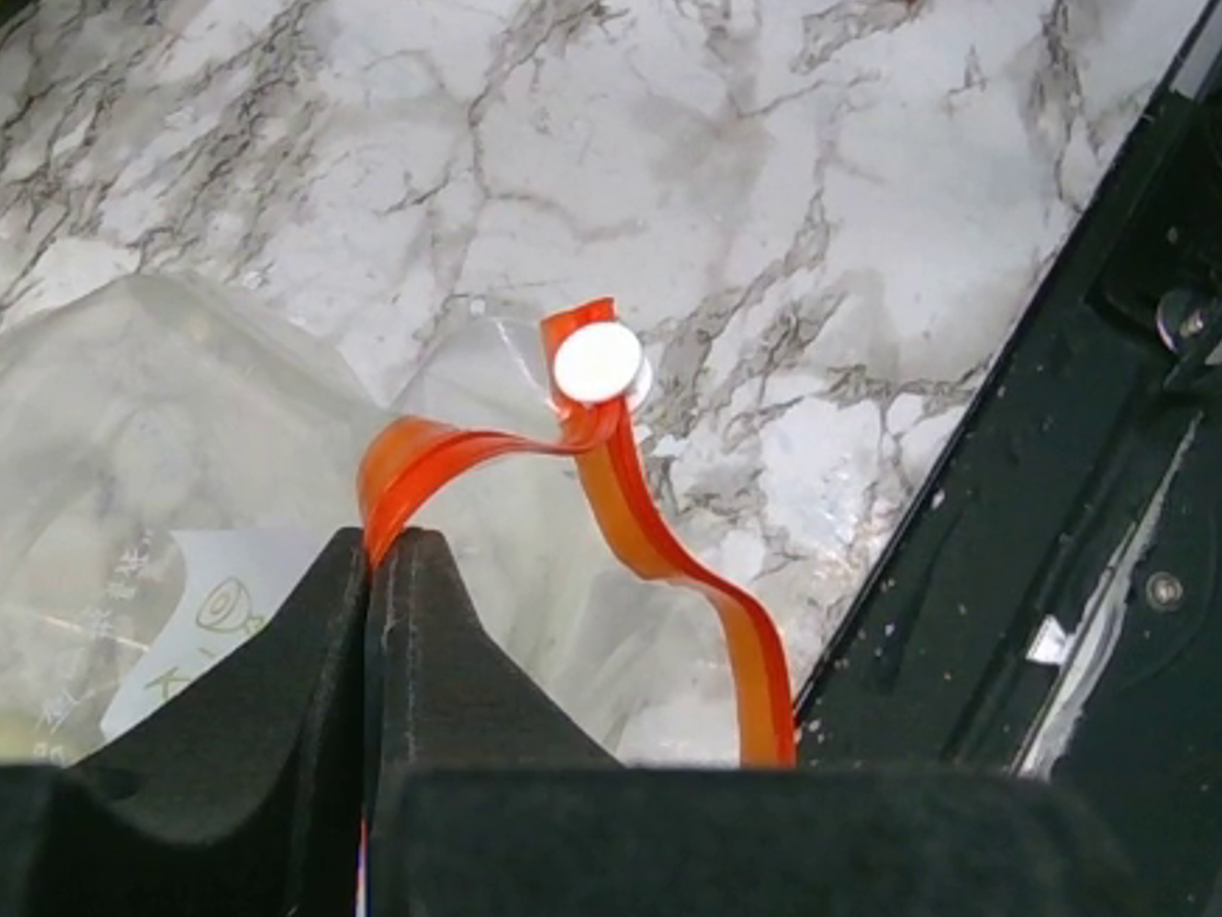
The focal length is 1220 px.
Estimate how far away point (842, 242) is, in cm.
42.5
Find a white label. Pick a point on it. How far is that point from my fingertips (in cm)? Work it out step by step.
Where the fingertips would meet: at (380, 553), depth ≈ 14.9 cm
White label: at (242, 567), depth ≈ 36.4 cm
Ahead = object depth - fingertip depth = 36.4 - 14.9 = 21.5 cm
Right of the fingertips ≈ -5.2 cm
Down from the fingertips ≈ 3.1 cm
Total distance = sqrt(ahead^2 + right^2 + down^2) = sqrt(21.5^2 + (-5.2)^2 + 3.1^2) = 22.3 cm
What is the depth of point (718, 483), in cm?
38.7
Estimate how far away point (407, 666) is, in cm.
9.8
